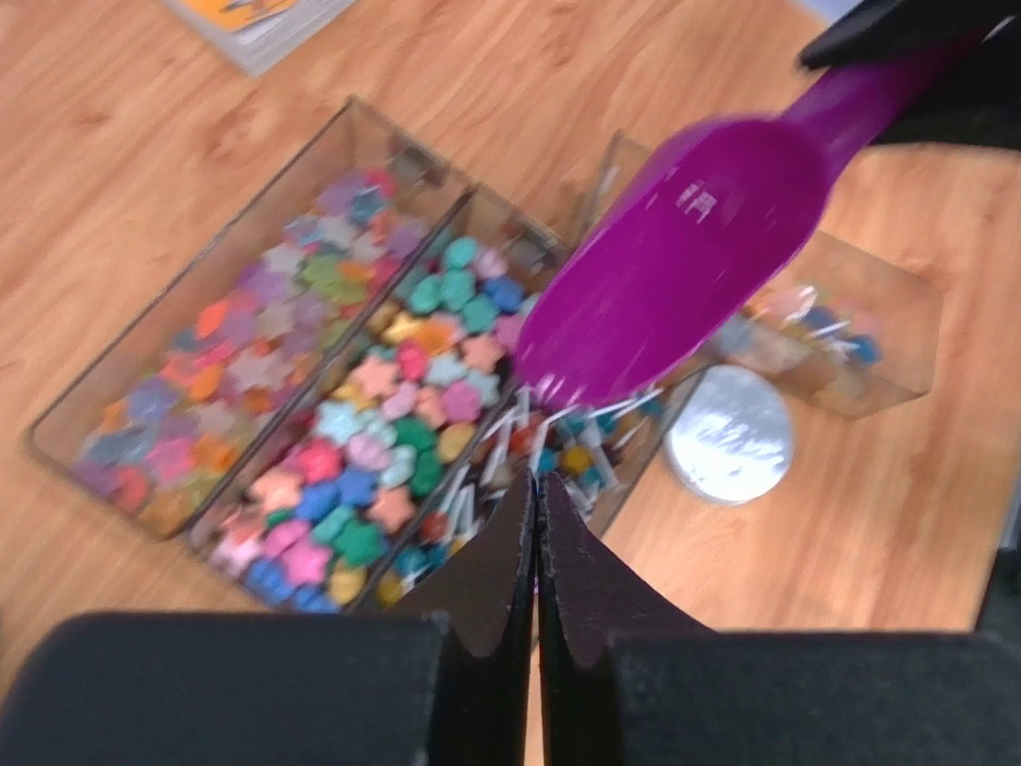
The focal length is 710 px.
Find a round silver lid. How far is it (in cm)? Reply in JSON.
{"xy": [731, 431], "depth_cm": 43.3}
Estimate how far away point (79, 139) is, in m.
0.393
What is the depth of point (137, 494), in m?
0.346
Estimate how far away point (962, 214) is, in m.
0.538
